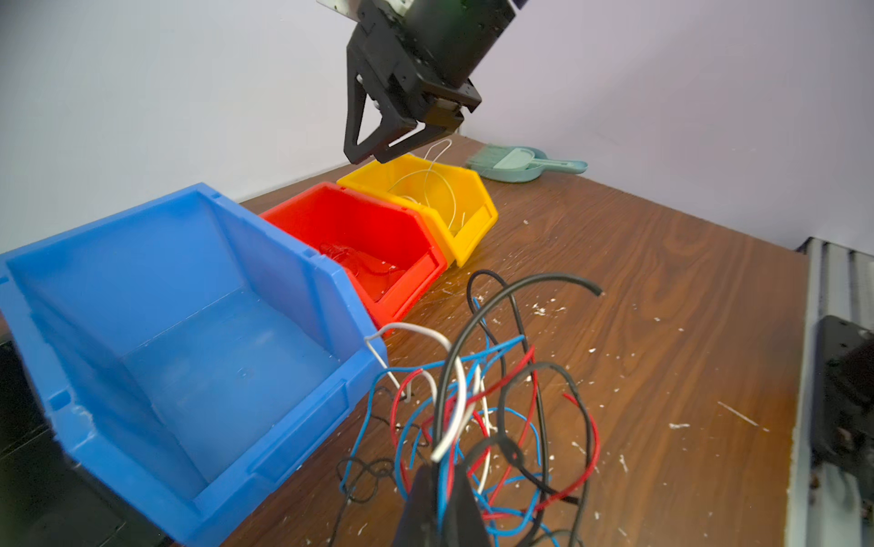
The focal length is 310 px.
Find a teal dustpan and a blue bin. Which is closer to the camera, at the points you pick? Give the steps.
Teal dustpan: pixel (508, 164), depth ≈ 57.9 cm
Blue bin: pixel (189, 329), depth ≈ 31.6 cm
Depths: 31.6 < 57.9
Answer: blue bin
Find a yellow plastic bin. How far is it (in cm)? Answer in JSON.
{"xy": [402, 183], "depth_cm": 47.3}
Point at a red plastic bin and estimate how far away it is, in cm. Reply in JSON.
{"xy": [365, 232], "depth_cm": 39.4}
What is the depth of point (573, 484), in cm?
22.8
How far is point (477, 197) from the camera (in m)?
0.424
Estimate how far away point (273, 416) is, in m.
0.256
